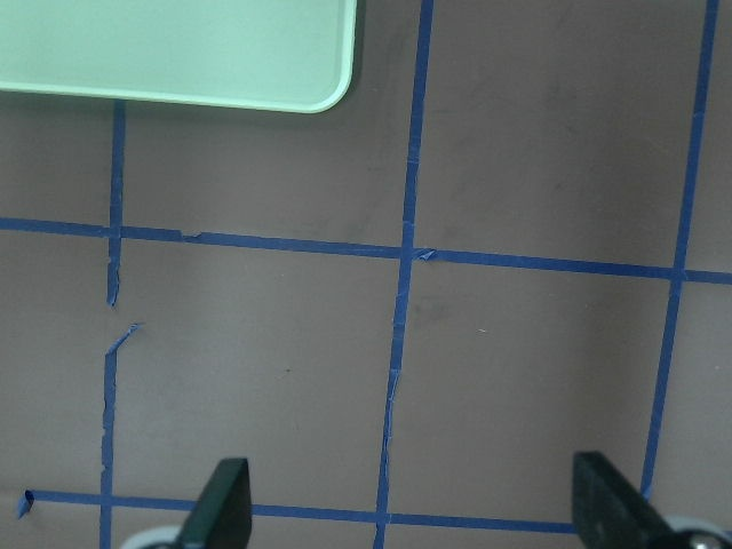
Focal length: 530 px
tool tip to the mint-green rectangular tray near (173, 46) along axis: 11.1 in.
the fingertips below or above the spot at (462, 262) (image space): Below.
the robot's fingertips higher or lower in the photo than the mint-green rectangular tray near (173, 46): Lower.
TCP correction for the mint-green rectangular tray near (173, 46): 6.7 in left, 8.4 in up.
